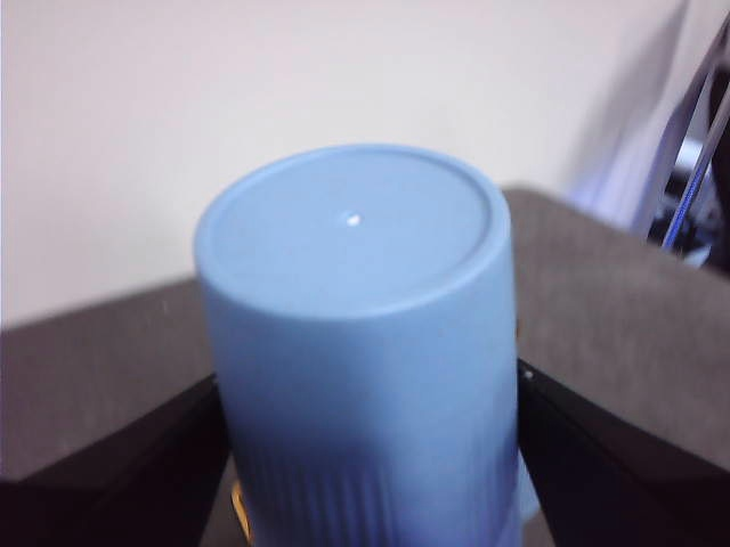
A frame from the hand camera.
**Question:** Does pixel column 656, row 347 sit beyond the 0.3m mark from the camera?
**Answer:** yes

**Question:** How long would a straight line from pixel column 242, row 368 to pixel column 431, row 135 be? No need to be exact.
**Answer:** ~0.82m

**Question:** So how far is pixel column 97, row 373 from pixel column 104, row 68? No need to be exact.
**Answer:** ~0.33m

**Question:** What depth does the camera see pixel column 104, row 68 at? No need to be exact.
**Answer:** ~0.55m

